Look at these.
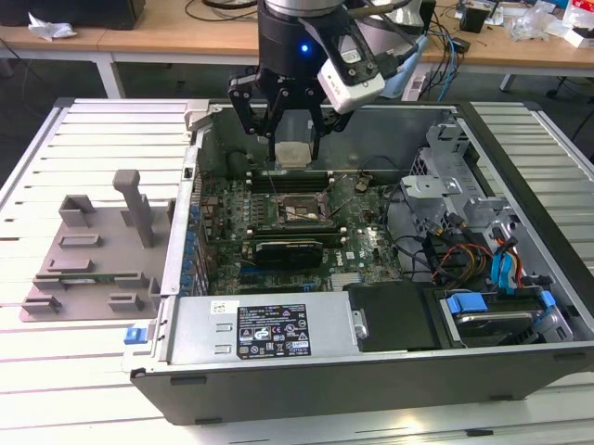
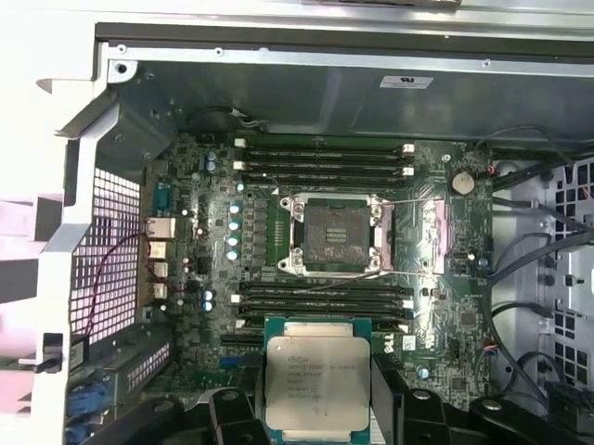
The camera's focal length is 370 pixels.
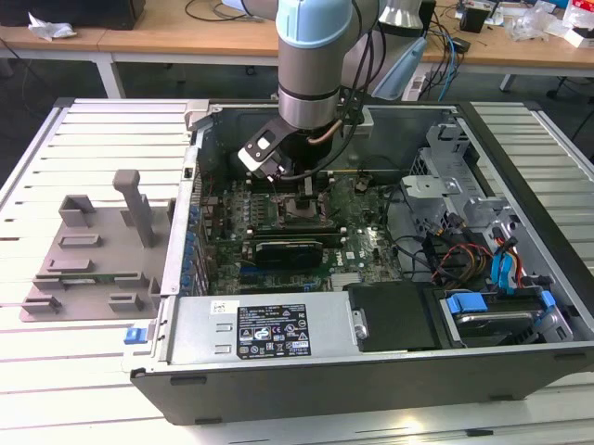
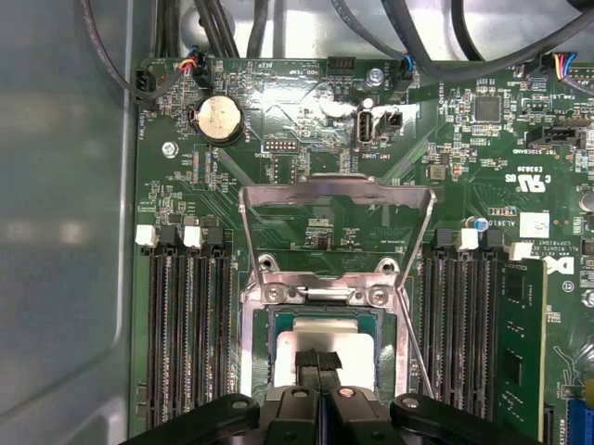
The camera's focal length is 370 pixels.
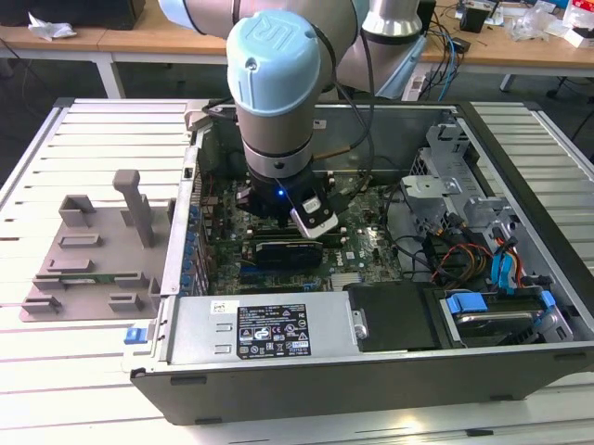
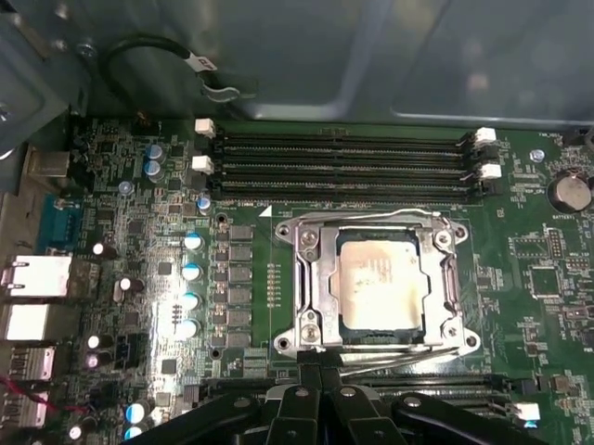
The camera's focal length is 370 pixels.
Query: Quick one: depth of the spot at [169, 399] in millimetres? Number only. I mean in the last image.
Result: 169
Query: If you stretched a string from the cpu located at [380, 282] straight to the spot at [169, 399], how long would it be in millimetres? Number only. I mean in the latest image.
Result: 114
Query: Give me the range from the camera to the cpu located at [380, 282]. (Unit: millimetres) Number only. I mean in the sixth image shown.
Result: 181
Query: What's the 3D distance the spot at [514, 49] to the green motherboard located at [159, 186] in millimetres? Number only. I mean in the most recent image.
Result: 178
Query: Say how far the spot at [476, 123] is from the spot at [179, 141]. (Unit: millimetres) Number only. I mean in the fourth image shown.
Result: 139
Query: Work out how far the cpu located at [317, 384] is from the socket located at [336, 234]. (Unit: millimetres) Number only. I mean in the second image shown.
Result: 196
